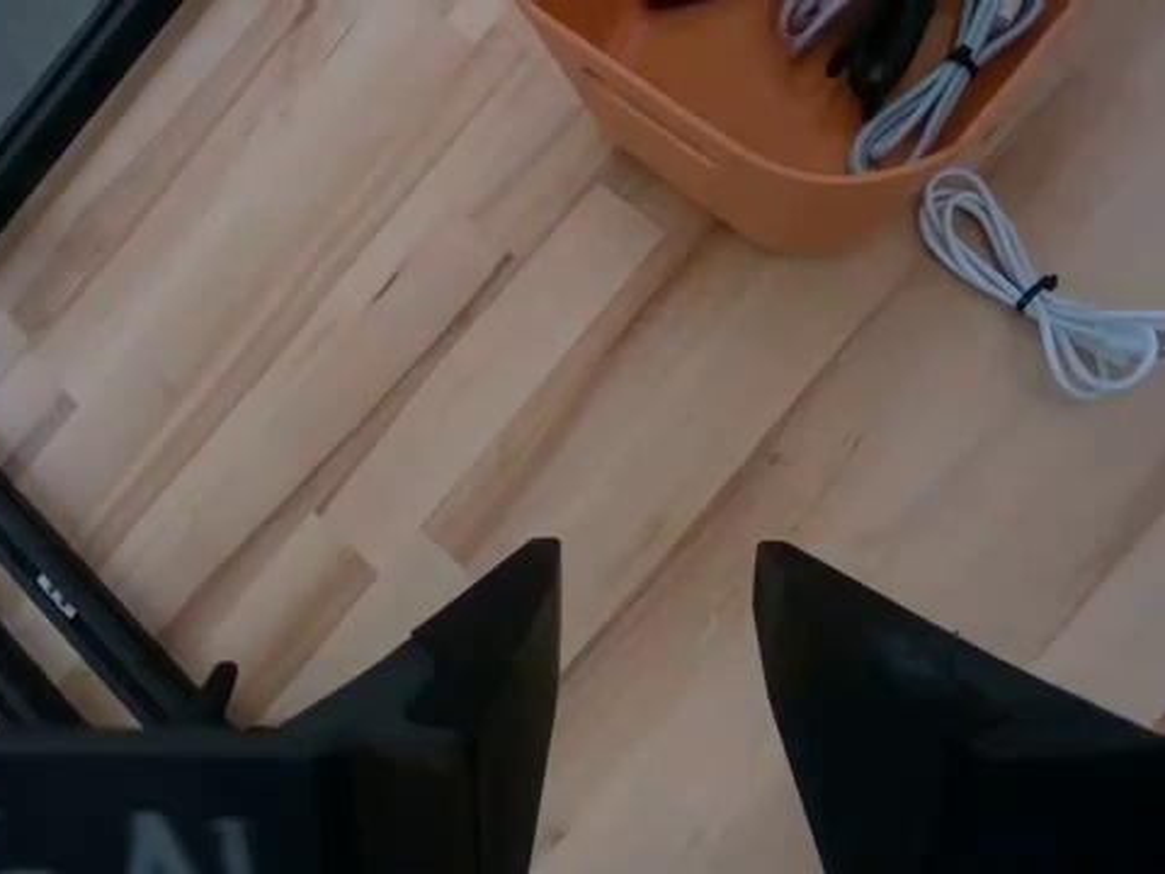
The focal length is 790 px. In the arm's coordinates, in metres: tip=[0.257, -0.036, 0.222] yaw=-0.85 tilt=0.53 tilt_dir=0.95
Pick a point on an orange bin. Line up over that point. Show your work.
Orange bin: pixel (700, 57)
Spot straight below the gripper: (692, 577)
Gap right in the picture ≈ 0.009 m
Gap up in the picture ≈ 0.239 m
Picture right, in the arm's axes = (cos(yaw), sin(yaw)) = (cos(-0.85), sin(-0.85)) = (0.660, -0.751)
Picture up, in the arm's axes = (-sin(yaw), cos(yaw)) = (0.751, 0.660)
Move = gap right × picture right + gap up × picture up = 0.009 × (0.660, -0.751) + 0.239 × (0.751, 0.660) = (0.185, 0.151) m
Goal = tip + move = (0.257, -0.036) + (0.185, 0.151) = (0.442, 0.115) m
Length of the move = √(0.185² + 0.151²) = 0.239 m
Lined up to begin with (within 0.02 m)? 0.239 ≥ 0.02, so no
